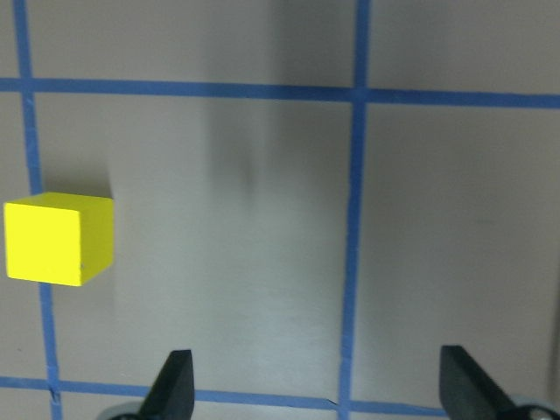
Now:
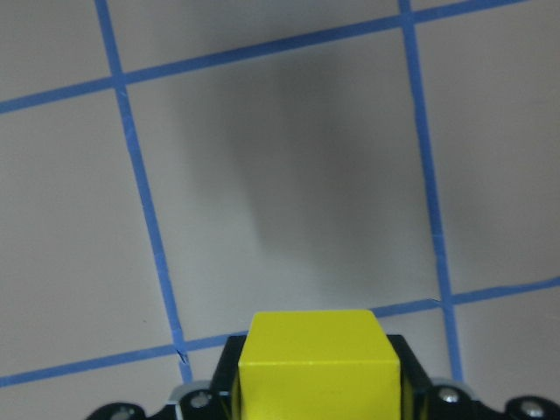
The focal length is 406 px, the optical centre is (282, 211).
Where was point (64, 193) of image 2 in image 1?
out of view
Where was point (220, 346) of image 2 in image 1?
[98, 394]
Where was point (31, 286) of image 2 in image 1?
out of view
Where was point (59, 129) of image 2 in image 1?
out of view
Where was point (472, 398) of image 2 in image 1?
on the gripper
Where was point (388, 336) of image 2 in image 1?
on the gripper
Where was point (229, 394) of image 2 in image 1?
on the gripper
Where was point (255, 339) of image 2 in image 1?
moved
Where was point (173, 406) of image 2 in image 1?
on the gripper
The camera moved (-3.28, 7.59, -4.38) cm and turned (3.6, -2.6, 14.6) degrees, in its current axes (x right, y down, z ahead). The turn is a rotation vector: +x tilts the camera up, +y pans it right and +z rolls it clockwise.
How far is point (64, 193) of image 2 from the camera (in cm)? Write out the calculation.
Same point in image 1: out of view, so can't triangulate
Estimated depth ≈ 34.5 cm
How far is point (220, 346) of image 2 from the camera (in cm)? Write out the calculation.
Same point in image 1: (98, 394)
Lens distortion: small
Without the rotation = (98, 394) rotated by (-3.6, 2.6, -14.6) degrees = (169, 461)
Disparity in y = 461 − 346 = 115 px
Pixels from centre = 461 − 211 = 250 px
Depth = (focal length × move down − pixels from centre × move ahead) ÷ disparity = (406 × 7.59 − 250 × (-4.38)) ÷ 115 = (3081.54 − (-1095)) ÷ 115 = 4176.54 ÷ 115 = 36.3 cm
